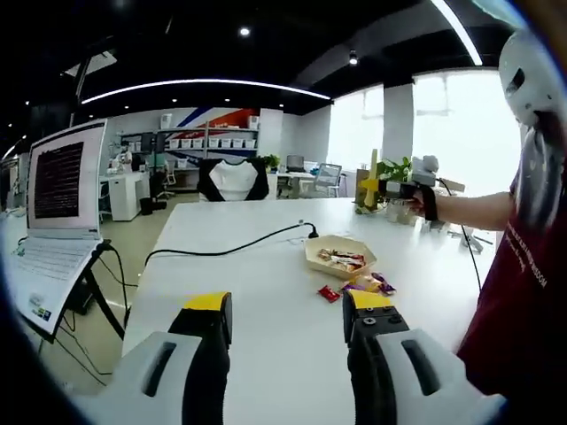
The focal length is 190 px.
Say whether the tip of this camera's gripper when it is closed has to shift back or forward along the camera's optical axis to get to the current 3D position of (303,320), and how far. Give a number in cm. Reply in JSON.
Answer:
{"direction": "forward", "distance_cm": 16.3}

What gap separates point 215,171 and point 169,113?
4.546 m

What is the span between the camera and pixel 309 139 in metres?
4.905

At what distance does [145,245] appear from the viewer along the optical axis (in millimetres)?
1726

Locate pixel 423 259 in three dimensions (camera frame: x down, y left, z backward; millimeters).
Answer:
(170, -462, -500)

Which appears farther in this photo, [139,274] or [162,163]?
[162,163]

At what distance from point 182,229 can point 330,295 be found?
55.8 centimetres

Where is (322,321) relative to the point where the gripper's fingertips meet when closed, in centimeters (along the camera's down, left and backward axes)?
(14.8, -6.3, -16.1)

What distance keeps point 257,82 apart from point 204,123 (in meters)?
2.196

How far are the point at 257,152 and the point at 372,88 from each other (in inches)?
129.39

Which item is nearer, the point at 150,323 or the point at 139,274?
the point at 150,323

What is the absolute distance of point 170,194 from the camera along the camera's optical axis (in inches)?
151.37

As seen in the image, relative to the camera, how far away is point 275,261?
480 millimetres

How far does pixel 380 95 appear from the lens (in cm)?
257.6

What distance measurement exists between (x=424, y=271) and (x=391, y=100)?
3.055 meters

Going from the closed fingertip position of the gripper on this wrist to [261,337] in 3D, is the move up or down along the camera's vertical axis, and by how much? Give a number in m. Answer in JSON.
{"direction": "down", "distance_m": 0.152}

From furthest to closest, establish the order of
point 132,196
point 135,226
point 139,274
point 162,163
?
1. point 162,163
2. point 132,196
3. point 135,226
4. point 139,274

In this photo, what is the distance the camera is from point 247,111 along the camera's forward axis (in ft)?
15.259

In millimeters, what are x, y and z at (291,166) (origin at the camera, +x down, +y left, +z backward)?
(-821, -52, -3386)

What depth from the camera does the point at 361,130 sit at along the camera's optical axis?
10.408ft

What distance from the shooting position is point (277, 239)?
0.620 m

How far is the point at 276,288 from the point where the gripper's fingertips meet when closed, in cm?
27.7

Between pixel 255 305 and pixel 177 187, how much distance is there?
490.3 cm

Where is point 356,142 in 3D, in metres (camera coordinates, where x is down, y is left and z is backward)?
(-1.355, -1.339, -3.357)

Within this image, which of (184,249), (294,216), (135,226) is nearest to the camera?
(184,249)

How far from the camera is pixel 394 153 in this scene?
249.0 centimetres

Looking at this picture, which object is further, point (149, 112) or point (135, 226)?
point (149, 112)
